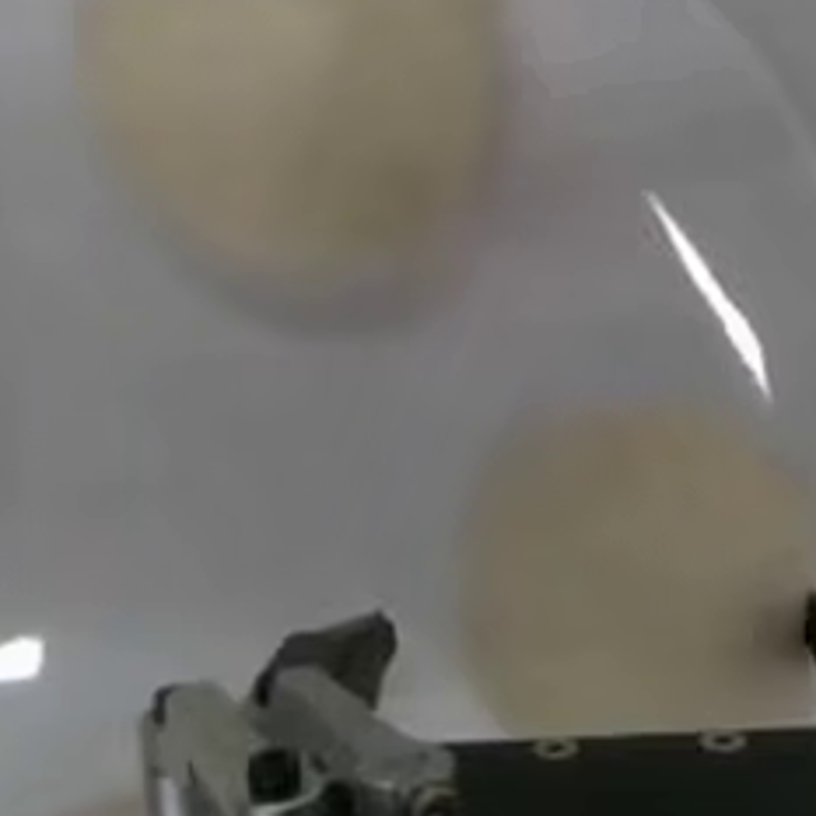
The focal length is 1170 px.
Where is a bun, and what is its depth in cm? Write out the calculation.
Pixel: (642, 562)
Endpoints: (462, 573), (812, 565)
Span in the image = √((812 - 462)² + (573 - 565)²) = 350 px
Actual span ≈ 8.2 cm
Distance from the camera = focal length × actual span / span in the image = 1170 × 8.2 / 350 = 27.4 cm
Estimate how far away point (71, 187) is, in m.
0.225
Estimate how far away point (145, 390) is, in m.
0.230
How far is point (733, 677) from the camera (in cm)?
26.3
